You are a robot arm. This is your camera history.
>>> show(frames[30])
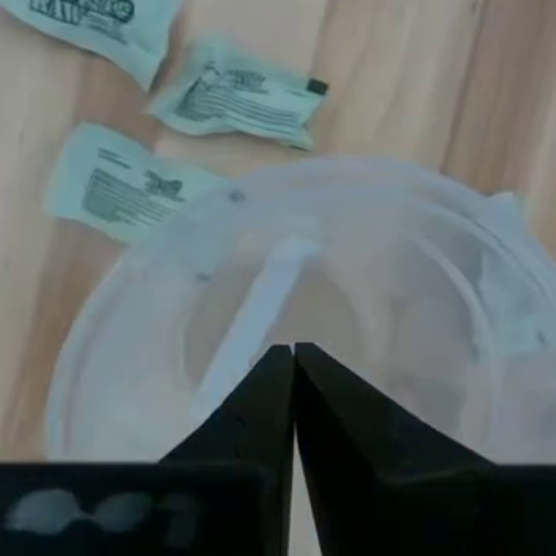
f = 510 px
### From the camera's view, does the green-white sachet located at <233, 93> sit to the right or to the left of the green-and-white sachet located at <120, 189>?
Right.

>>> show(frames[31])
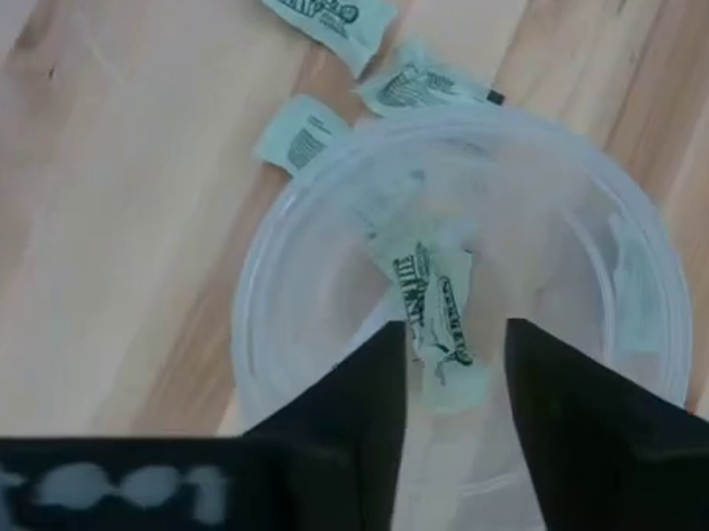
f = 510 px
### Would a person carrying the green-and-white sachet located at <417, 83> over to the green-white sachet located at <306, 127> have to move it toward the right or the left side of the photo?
Left.

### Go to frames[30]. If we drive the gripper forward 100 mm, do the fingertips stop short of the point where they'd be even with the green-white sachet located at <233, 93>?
No.

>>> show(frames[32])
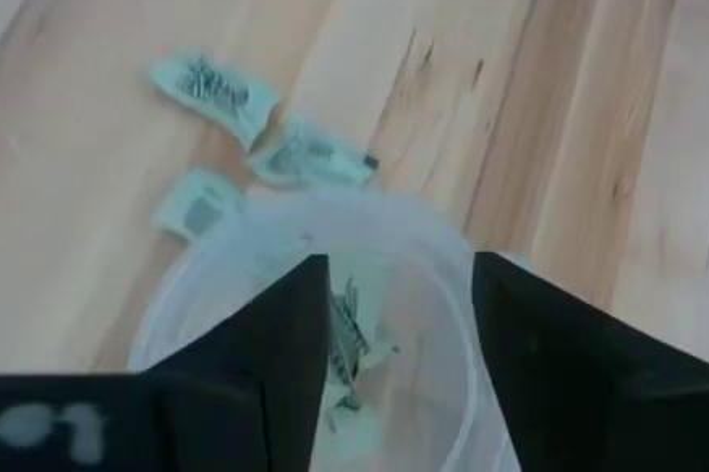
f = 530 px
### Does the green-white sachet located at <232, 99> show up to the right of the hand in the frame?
No.

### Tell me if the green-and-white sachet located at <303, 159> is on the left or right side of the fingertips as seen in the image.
Left.

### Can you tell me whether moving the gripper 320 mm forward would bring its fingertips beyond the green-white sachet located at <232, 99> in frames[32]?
Yes.

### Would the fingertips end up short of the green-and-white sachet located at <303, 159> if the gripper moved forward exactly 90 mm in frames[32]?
Yes.

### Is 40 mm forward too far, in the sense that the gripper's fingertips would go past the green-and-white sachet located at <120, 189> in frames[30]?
No.

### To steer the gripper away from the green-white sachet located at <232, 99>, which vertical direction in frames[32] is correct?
Down.

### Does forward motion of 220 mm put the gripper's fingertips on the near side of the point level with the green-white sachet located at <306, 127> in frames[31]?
No.

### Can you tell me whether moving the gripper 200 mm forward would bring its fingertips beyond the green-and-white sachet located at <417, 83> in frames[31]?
Yes.

